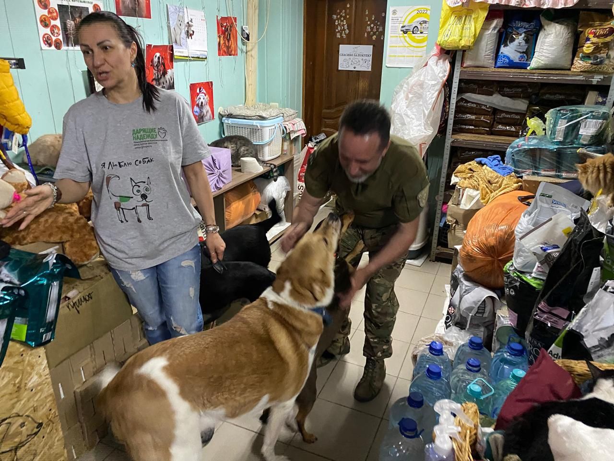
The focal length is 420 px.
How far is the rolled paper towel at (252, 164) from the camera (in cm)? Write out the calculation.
Endpoints: (240, 167), (263, 167)
Real span ≈ 17.5 cm
Span in pixels = 263 - 240 = 23 px
Depth = focal length · real span / span in pixels = 420 · 17.5 / 23 = 319.6 cm
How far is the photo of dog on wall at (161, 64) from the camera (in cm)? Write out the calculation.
Endpoints: (161, 44), (162, 88)
Real span ≈ 28.5 cm
Span in pixels = √((162 - 161)² + (88 - 44)²) = 44 px
Depth = focal length · real span / span in pixels = 420 · 28.5 / 44 = 272.0 cm
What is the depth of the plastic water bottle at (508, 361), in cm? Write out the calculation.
Endpoints: (490, 371), (527, 355)
Real span ≈ 16.0 cm
Span in pixels = √((527 - 490)² + (371 - 355)²) = 40 px
Depth = focal length · real span / span in pixels = 420 · 16.0 / 40 = 168.0 cm
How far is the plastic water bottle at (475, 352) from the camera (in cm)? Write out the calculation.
Endpoints: (453, 359), (491, 359)
Real span ≈ 16.4 cm
Span in pixels = 491 - 453 = 38 px
Depth = focal length · real span / span in pixels = 420 · 16.4 / 38 = 181.3 cm
